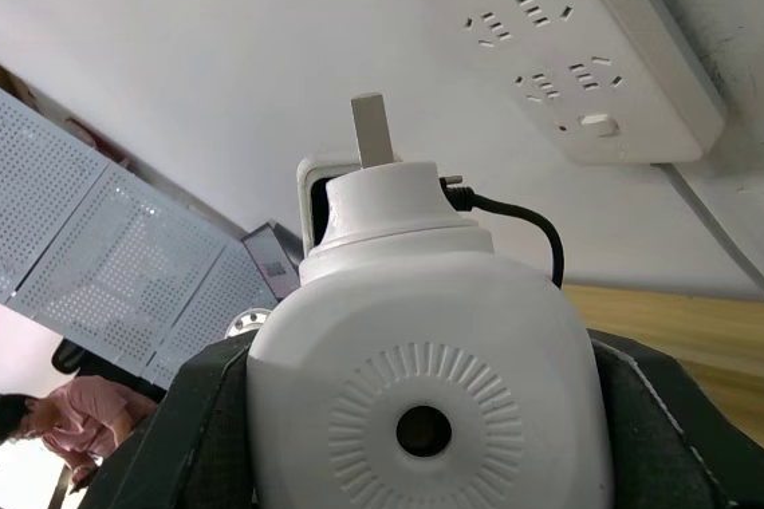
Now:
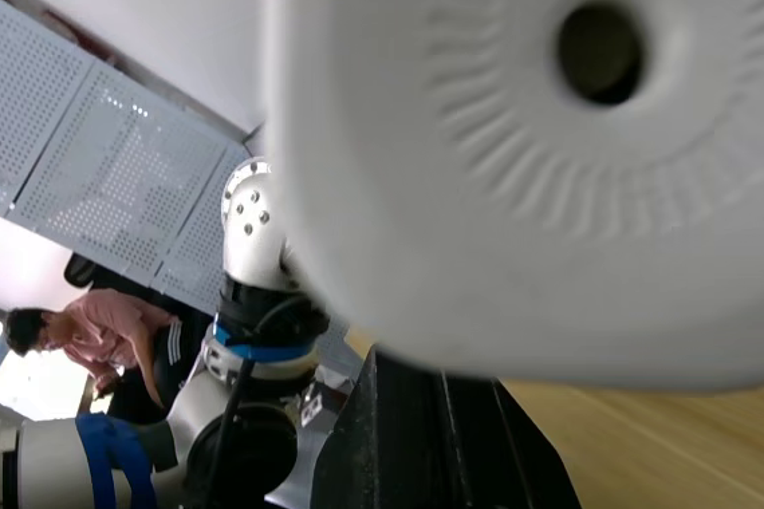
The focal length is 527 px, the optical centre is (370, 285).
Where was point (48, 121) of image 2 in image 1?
[59, 215]
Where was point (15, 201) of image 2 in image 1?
[17, 289]
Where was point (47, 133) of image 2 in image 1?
[57, 226]
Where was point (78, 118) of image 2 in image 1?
[87, 213]
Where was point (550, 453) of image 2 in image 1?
on the gripper
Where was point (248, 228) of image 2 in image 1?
hidden
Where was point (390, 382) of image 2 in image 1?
on the gripper
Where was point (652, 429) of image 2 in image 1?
out of view
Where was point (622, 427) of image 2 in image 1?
out of view
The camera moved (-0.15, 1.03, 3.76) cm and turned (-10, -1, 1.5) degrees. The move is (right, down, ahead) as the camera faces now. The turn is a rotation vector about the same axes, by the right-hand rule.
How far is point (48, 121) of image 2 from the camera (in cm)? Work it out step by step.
Match in image 1: (59, 215)
Lens distortion: small
Without the rotation = (59, 215) rotated by (10, 1, -1.5) degrees = (57, 128)
Shift in x = 57 - 48 = 9 px, too small to triangulate
Depth by eye ≈ 118.5 cm
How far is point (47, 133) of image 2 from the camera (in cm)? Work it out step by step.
Match in image 1: (57, 226)
Lens distortion: small
Without the rotation = (57, 226) rotated by (10, 1, -1.5) degrees = (56, 140)
Shift in x = 56 - 47 = 9 px, too small to triangulate
Depth by eye ≈ 118.8 cm
